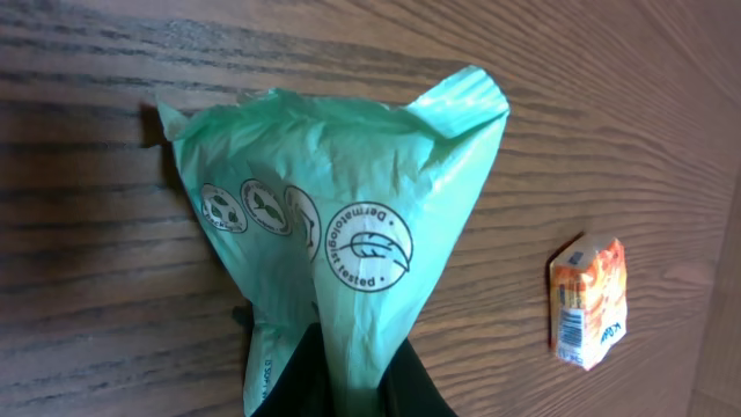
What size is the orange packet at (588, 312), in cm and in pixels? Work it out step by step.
Real size ≈ 8.5 cm
Opposite edges: (586, 235), (590, 368)
Size in the image = √((590 - 586)² + (368 - 235)²) = 133 px
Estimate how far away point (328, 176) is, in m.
0.064
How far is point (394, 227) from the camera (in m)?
0.063
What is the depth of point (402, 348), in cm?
7.7
